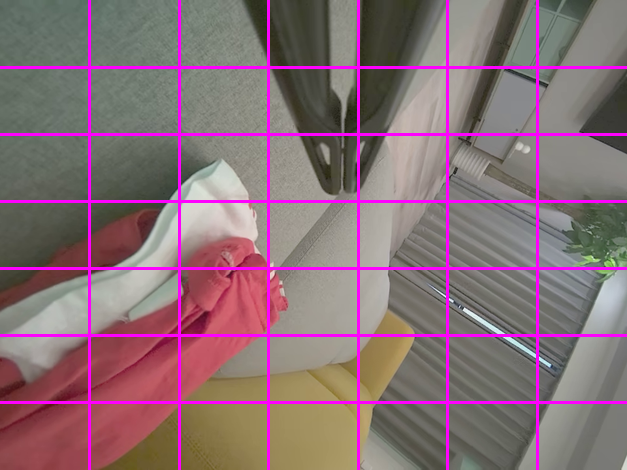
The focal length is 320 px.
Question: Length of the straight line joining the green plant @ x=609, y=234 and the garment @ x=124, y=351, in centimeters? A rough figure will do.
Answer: 362 cm or so.

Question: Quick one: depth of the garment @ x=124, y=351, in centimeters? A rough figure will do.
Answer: Approximately 16 cm.

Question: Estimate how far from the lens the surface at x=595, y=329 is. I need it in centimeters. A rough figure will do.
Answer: 301 cm from the camera.

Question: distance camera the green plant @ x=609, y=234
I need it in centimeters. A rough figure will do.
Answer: Looks like 256 cm.

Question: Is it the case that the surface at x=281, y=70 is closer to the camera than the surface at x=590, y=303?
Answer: Yes.

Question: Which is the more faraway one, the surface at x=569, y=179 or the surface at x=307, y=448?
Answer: The surface at x=569, y=179 is further away.

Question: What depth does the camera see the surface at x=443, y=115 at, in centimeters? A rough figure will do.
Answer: About 208 cm from the camera.

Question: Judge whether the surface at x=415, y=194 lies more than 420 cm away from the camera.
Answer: No.

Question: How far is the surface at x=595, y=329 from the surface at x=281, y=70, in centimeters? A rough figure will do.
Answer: Around 423 cm, point to point.

